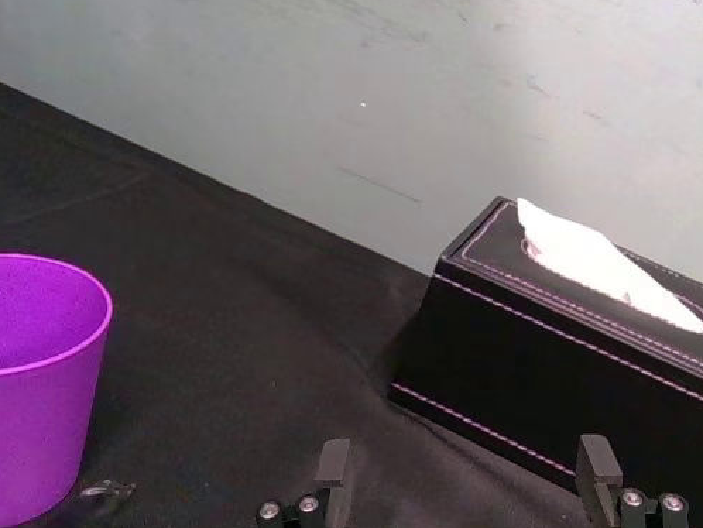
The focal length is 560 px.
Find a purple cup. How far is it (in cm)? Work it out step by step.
Position in the image: (40, 311)
Opposite edges: (43, 257), (43, 511)
Span in the image = 511 - 257 = 254 px
Actual span ~ 9.2 cm
Depth = focal length * actual span / span in the image = 560 * 9.2 / 254 = 20.3 cm
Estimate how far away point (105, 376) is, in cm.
26.5
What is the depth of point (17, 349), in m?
0.21
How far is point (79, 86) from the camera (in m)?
0.82
